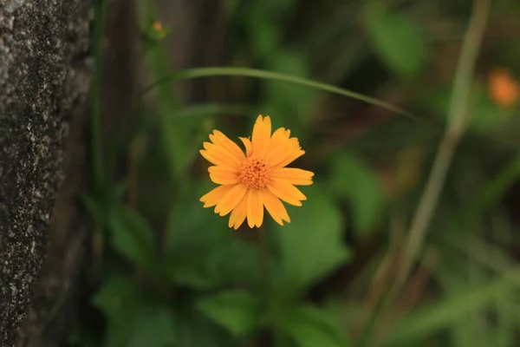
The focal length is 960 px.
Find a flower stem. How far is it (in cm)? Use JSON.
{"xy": [264, 258], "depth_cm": 26.5}
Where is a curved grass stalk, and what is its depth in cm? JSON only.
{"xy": [269, 77], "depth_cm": 23.7}
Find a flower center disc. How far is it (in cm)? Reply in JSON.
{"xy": [254, 173], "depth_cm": 22.2}
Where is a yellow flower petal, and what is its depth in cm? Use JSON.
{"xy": [261, 135], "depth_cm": 22.1}
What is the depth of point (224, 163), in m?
0.222
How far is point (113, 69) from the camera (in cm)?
29.3
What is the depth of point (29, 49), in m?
0.204
